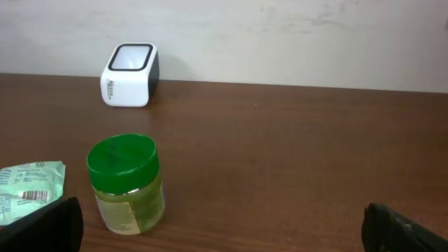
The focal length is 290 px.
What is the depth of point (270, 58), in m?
0.603
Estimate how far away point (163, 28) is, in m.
0.606
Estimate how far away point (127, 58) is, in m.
0.557
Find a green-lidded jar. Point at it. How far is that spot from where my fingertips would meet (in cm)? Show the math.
Where the fingertips would meet: at (214, 217), depth ~ 9.5 cm
Green-lidded jar: at (122, 160), depth ~ 26.1 cm
Ahead = object depth - fingertip depth = 26.1 - 9.5 = 16.6 cm
Right of the fingertips ~ -8.4 cm
Down from the fingertips ~ 0.9 cm
Distance = sqrt(ahead**2 + right**2 + down**2) = sqrt(16.6**2 + (-8.4)**2 + 0.9**2) = 18.6 cm
